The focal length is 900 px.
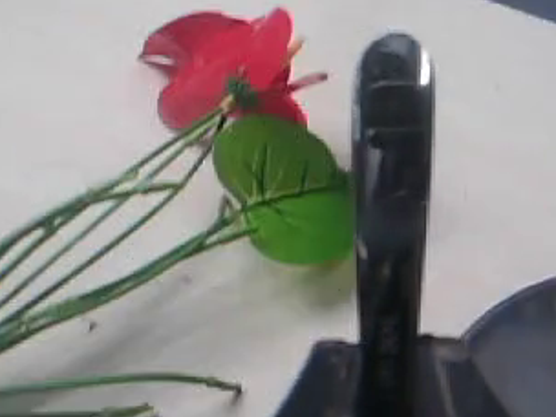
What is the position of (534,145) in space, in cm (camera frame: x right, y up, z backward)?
(14.5, 3.5, -49.6)

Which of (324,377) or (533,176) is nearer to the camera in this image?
(324,377)

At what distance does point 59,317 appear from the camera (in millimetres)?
360

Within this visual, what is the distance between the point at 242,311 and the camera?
1.275ft

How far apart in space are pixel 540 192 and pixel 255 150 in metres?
0.164

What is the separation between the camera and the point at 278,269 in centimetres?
40.8

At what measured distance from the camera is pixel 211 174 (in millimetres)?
451

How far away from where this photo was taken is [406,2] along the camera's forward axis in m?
0.599

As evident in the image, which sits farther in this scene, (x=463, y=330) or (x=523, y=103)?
(x=523, y=103)

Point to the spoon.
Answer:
[392,172]

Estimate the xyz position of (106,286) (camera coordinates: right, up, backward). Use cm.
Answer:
(-6.7, -3.0, -37.1)

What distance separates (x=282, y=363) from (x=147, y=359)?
2.08 inches

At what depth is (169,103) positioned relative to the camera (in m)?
0.462

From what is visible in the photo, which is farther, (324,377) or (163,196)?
(163,196)

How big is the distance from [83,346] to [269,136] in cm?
11.8

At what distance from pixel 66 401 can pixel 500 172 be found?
249 mm

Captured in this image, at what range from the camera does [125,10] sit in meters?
0.553

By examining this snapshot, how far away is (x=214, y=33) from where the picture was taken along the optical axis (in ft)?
1.460
